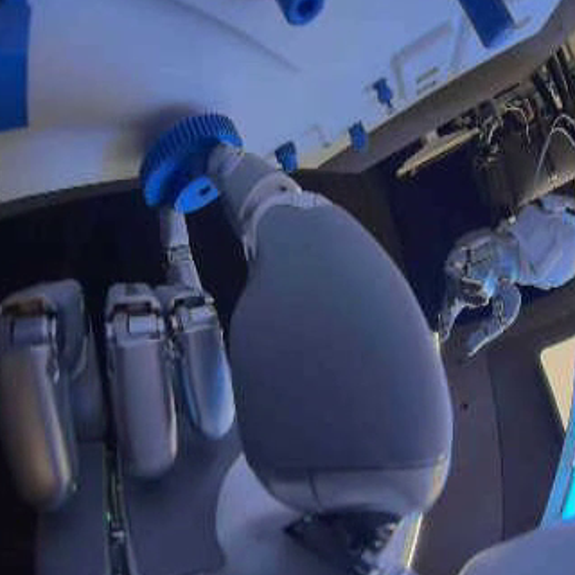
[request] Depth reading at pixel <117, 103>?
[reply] 7.2 cm
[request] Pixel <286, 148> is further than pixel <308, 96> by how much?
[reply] 6.6 cm
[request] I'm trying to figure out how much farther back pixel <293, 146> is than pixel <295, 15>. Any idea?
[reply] 17.5 cm
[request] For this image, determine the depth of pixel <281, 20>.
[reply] 6.7 cm
